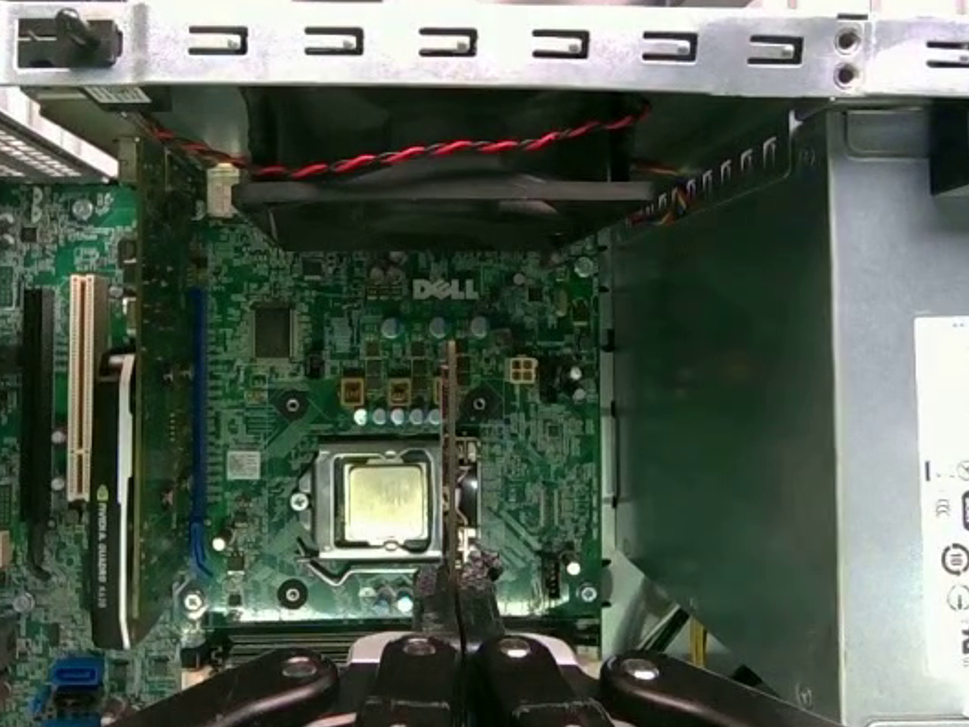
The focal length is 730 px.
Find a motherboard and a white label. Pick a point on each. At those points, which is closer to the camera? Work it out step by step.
Motherboard: at (235, 452), depth ≈ 29.0 cm
White label: at (953, 346), depth ≈ 15.8 cm
Compare the depths: 15.8 < 29.0
Closer: white label
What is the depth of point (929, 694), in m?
0.155
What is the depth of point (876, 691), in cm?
15.5
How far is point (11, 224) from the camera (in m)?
0.290
